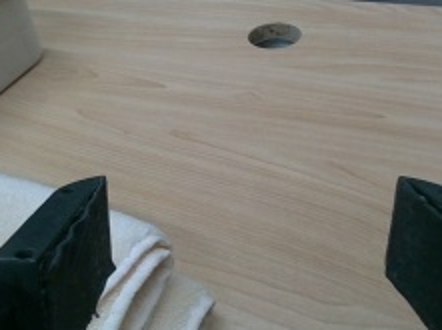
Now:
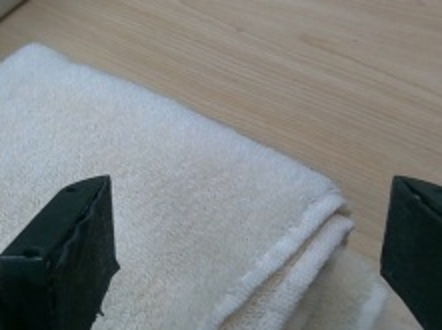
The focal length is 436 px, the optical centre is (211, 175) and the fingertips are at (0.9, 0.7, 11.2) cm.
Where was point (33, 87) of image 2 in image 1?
out of view
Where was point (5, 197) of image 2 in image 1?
out of view
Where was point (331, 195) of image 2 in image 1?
[152, 235]
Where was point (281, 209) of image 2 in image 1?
[119, 247]
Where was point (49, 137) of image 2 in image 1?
out of view
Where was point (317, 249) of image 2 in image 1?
[141, 270]
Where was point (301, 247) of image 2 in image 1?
[130, 270]
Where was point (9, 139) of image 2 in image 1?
out of view
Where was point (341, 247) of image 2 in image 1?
[165, 269]
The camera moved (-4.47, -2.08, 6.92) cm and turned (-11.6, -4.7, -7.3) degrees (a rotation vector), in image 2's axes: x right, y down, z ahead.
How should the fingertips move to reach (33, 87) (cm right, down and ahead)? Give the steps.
Same point in image 1: out of view, so can't triangulate
Estimated depth ≈ 15.5 cm
Right of the camera = (x − centre x) × depth ÷ focal length = (33 − 211) × 15.5 ÷ 436 = -6.3 cm
Down from the camera = (y − centre y) × depth ÷ focal length = (87 − 175) × 15.5 ÷ 436 = -3.1 cm
From the fingertips = (right, down, depth) − fingertips = (-6.3, -3.1, 15.5) − (0.9, 0.7, 11.2) = (-7.2, -3.8, 4.3) cm
Between the fingers? no
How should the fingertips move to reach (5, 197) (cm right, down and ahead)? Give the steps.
Same point in image 1: out of view, so can't triangulate
Estimated depth ≈ 13.4 cm
Right of the camera = (x − centre x) × depth ÷ focal length = (5 − 211) × 13.4 ÷ 436 = -6.3 cm
Down from the camera = (y − centre y) × depth ÷ focal length = (197 − 175) × 13.4 ÷ 436 = 0.7 cm
From the fingertips = (right, down, depth) − fingertips = (-6.3, 0.7, 13.4) − (0.9, 0.7, 11.2) = (-7.2, 0.0, 2.2) cm
Between the fingers? no
